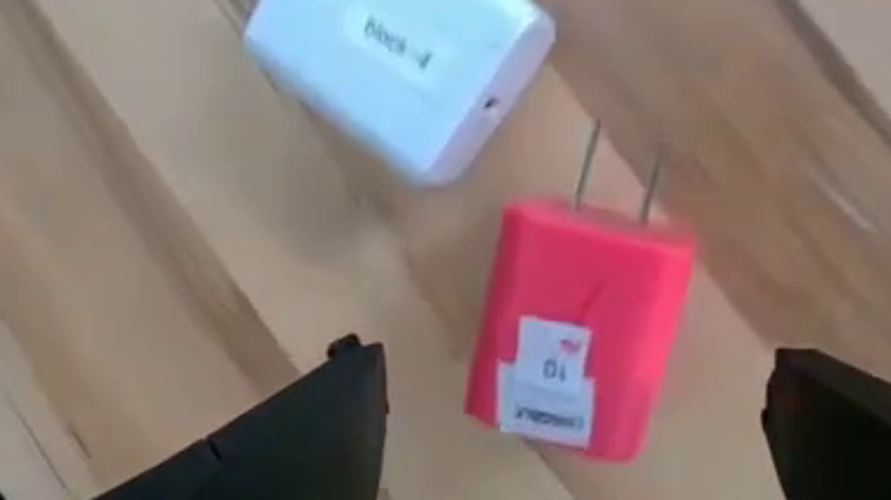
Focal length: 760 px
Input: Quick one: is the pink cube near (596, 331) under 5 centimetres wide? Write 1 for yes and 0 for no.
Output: 1
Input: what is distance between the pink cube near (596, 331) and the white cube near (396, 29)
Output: 6.1 centimetres.
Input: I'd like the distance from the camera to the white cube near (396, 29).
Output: 12.9 centimetres.
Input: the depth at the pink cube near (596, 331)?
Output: 12.3 centimetres.
